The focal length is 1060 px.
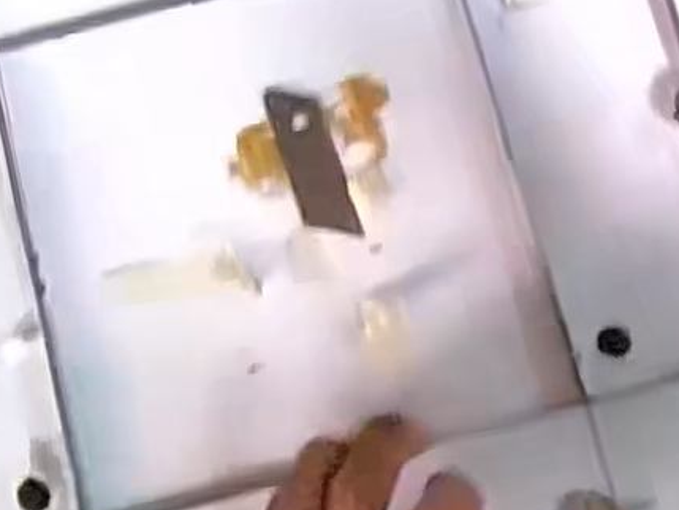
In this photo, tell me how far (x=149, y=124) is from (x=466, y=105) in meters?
0.10

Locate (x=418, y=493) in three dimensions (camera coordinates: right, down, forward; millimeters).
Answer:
(21, 64, 293)

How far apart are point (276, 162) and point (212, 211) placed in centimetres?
2.6

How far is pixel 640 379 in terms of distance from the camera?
1.105 feet

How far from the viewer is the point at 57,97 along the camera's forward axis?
1.136ft

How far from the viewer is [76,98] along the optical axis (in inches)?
13.61

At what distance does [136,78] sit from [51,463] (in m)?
0.13

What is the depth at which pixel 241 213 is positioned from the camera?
345 millimetres

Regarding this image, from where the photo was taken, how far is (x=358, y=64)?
348 millimetres

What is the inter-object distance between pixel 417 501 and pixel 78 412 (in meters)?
0.11

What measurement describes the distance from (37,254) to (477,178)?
0.14 metres

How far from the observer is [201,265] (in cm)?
34.2

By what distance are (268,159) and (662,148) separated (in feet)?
0.42

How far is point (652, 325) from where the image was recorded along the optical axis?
0.34 m

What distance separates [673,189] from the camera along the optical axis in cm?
34.2

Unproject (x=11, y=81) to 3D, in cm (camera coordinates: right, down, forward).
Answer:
(-11.0, -5.8, 34.9)

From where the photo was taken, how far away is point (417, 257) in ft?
1.12

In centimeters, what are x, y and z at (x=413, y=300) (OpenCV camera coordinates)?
(2.4, 1.4, 33.9)
